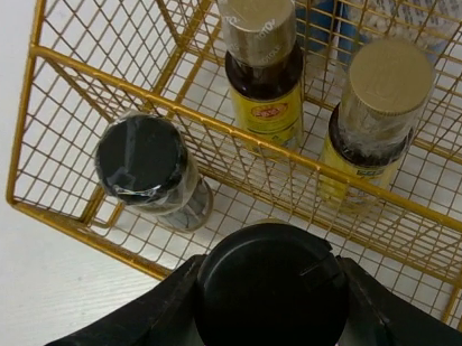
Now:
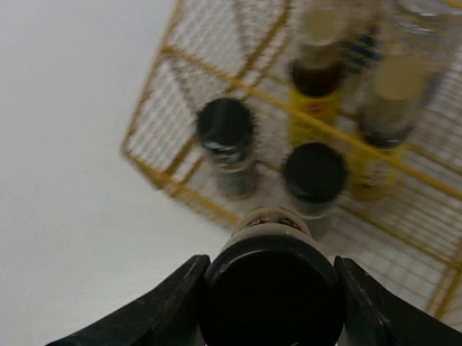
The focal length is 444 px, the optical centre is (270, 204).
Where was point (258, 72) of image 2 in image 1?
[201, 52]
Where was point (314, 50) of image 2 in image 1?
[259, 39]
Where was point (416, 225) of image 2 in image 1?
[416, 232]
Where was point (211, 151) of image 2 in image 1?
[126, 198]
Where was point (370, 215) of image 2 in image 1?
[358, 225]
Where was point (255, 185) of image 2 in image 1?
[206, 212]
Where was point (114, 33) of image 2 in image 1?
[14, 17]
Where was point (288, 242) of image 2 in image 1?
moved
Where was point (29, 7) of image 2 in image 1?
out of view
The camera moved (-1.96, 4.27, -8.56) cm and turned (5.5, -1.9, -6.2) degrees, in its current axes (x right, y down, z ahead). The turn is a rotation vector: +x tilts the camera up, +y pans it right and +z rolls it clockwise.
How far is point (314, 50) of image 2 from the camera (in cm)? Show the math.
In image 1: (259, 39)
Lens distortion: small
With the camera's turn undone = (259, 39) rotated by (-5.5, 1.9, 6.2) degrees = (289, 86)
Shift in y = 86 − 50 = 36 px
Pixels from centre = 86 − 204 = -118 px
Depth = (focal length × move down − pixels from centre × move ahead) / shift = (444 × 4.27 − (-118) × (-8.56)) / 36 = (1895.88 − 1010.08) / 36 = 885.8 / 36 = 24.6 cm
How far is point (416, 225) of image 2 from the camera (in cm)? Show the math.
In image 1: (416, 232)
Lens distortion: small
With the camera's turn undone = (416, 232) rotated by (-5.5, 1.9, 6.2) degrees = (428, 293)
Shift in y = 293 − 225 = 68 px
Pixels from centre = 293 − 204 = 89 px
Depth = (focal length × move down − pixels from centre × move ahead) / shift = (444 × 4.27 − 89 × (-8.56)) / 68 = (1895.88 − (-761.84)) / 68 = 2657.72 / 68 = 39.1 cm
